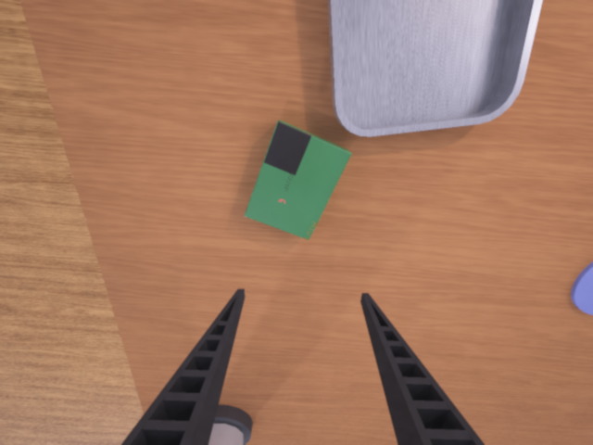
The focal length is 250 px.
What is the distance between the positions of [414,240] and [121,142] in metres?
0.30

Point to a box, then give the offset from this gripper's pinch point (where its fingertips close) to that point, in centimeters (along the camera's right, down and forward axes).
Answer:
(296, 180), offset (-0.4, -7.7, 7.4)

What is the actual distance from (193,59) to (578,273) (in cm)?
43.9

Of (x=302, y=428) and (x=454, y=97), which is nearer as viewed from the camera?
(x=454, y=97)

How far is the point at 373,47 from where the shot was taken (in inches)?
7.48

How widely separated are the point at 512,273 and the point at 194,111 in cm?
36.5

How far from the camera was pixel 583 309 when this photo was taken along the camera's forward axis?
11.48 inches

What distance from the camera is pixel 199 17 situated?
186 millimetres

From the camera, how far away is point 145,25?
18.9cm

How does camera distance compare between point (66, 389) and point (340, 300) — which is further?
point (66, 389)

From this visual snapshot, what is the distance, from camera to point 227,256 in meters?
0.27

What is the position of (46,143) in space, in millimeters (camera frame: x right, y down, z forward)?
(-841, -267, 845)

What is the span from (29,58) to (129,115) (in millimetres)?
925

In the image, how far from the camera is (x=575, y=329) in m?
0.31

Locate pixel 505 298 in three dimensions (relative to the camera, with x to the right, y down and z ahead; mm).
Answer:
(243, 88, 292)

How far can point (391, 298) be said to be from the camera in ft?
0.97

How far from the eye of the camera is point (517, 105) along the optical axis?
208mm

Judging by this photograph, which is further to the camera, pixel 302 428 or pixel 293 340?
pixel 302 428
